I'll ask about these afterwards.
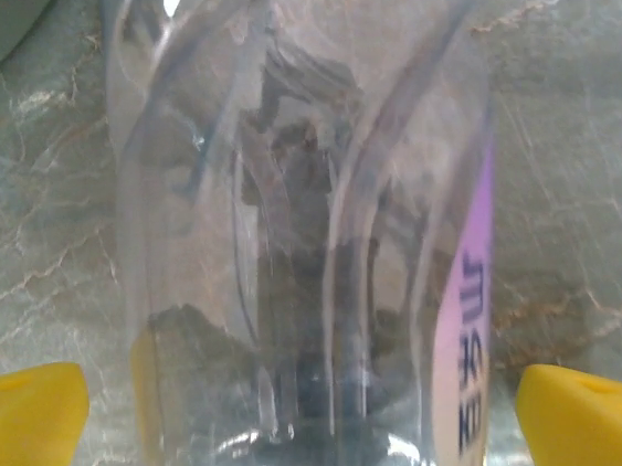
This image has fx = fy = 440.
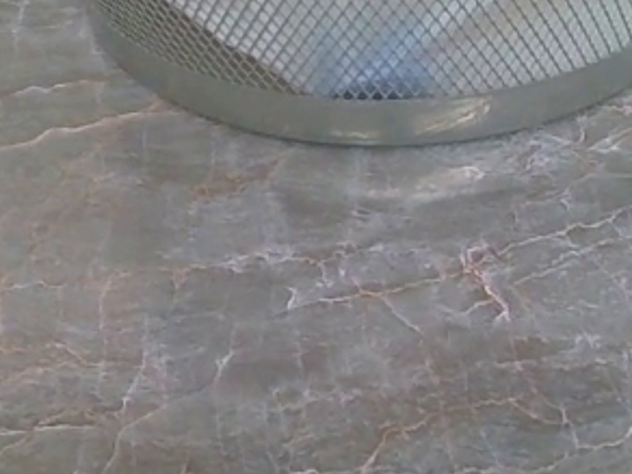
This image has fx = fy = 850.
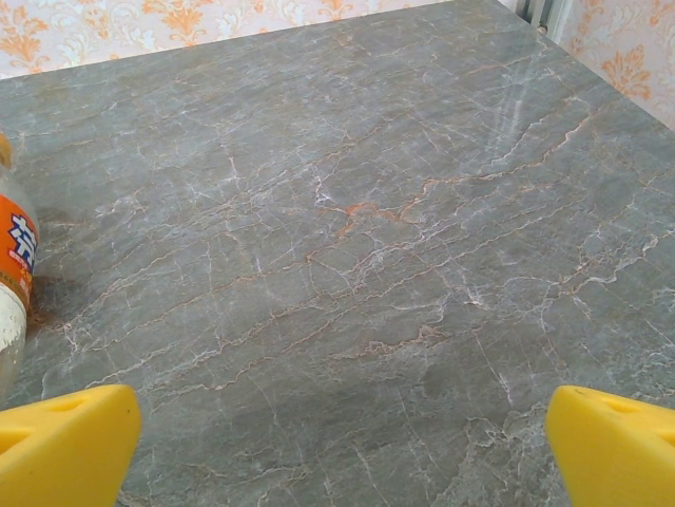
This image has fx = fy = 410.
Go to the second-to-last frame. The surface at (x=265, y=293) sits 8.0 inches from the camera.
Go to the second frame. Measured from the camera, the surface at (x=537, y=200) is 8.4 inches away.
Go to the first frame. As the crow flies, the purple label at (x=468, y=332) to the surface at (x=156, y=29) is 3.9 inches.
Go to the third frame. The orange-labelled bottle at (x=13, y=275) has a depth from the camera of 6.7 inches.
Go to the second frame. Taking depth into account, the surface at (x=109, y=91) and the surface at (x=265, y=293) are 3.6 inches apart.
